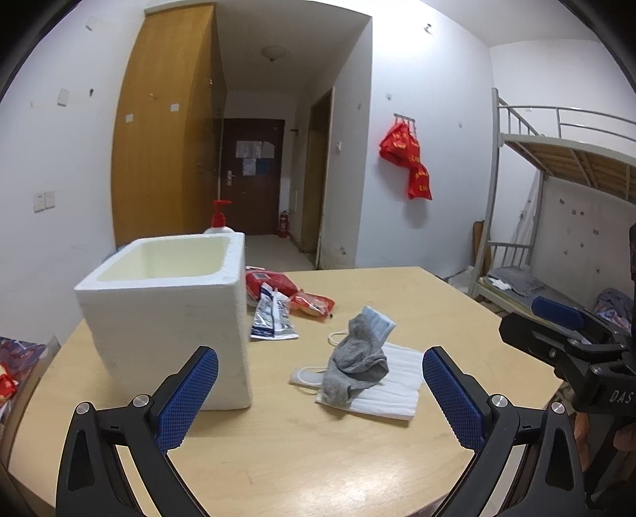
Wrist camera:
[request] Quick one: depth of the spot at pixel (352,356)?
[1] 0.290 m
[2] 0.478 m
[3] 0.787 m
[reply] 1
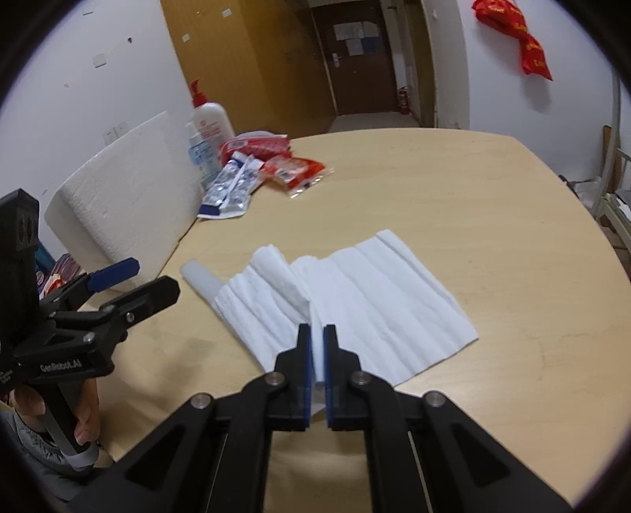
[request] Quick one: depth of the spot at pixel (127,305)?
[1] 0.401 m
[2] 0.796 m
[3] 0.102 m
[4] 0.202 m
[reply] 3
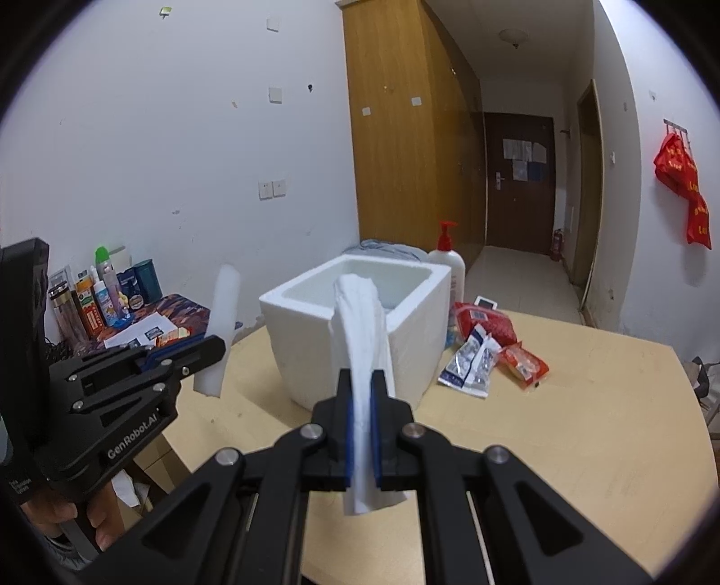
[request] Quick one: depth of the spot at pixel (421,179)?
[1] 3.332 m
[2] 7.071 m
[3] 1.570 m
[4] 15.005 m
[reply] 3
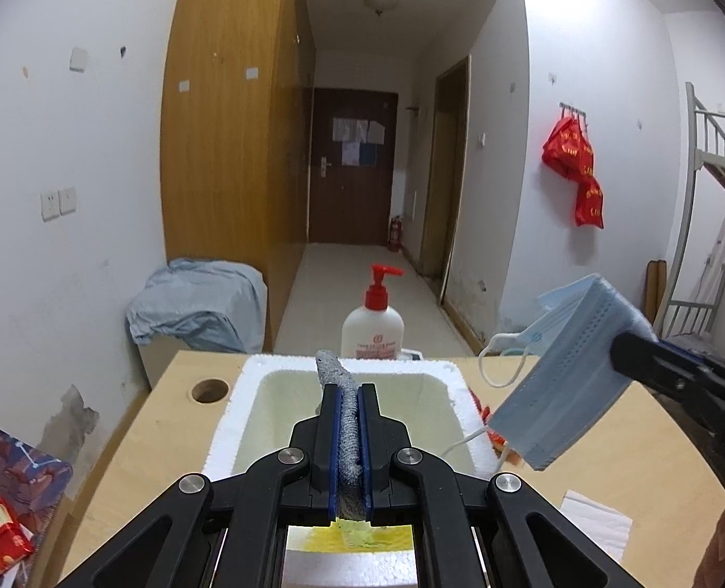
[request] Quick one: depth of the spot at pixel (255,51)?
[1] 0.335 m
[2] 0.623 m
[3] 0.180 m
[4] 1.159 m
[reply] 4
